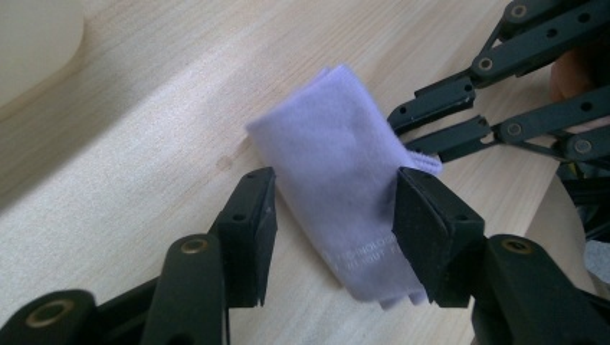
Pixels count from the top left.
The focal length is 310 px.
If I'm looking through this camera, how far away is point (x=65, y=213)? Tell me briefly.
The camera is separated from point (x=65, y=213) by 10.3 centimeters.
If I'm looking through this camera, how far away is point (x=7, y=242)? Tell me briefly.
The camera is separated from point (x=7, y=242) by 9.6 centimeters.
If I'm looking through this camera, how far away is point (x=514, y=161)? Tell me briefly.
The camera is separated from point (x=514, y=161) by 19.4 centimeters.
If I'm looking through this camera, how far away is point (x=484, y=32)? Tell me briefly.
The camera is separated from point (x=484, y=32) by 19.9 centimeters.
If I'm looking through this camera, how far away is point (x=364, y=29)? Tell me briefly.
The camera is separated from point (x=364, y=29) by 16.2 centimeters.
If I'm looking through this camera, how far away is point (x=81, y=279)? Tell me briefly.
The camera is separated from point (x=81, y=279) by 10.2 centimeters.
